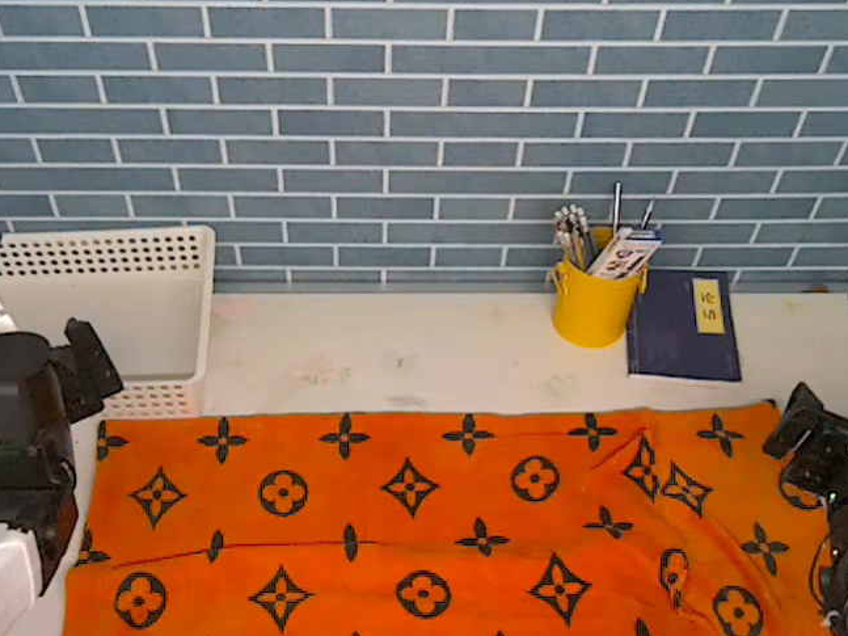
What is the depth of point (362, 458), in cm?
106.7
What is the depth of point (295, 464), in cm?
105.8
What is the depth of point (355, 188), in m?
1.145
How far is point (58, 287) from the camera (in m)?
1.219
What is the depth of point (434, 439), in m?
1.082
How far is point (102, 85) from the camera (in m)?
1.043
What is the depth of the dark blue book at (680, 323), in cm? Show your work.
Real span ≈ 14.2 cm
Edge pixels: (623, 323), (737, 323)
Span in pixels = 737 - 623 = 114 px
Focal length ≈ 970 px
Depth = focal length * real span / span in pixels = 970 * 14.2 / 114 = 120.8 cm
